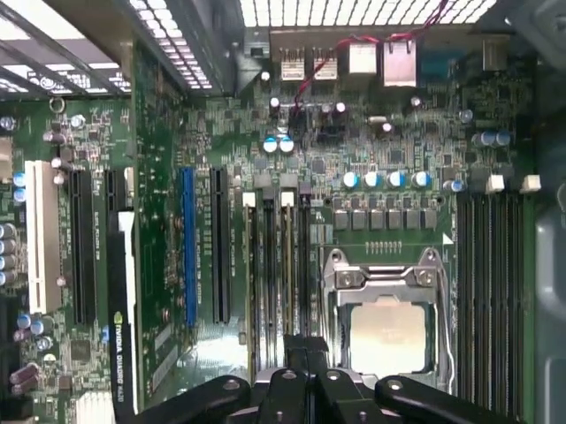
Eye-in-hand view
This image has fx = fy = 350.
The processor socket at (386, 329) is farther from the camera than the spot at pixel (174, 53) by 5.1 centimetres.
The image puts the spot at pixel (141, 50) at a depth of 14.0 centimetres.
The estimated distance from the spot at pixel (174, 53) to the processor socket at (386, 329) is 17.9 centimetres.
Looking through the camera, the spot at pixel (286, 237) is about 20.5 centimetres away.
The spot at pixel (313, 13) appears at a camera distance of 15.6 centimetres.
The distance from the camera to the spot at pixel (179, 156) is 18.7 centimetres.
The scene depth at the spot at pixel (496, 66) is 18.1 centimetres.
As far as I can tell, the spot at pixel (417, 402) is 9.8 centimetres from the camera.
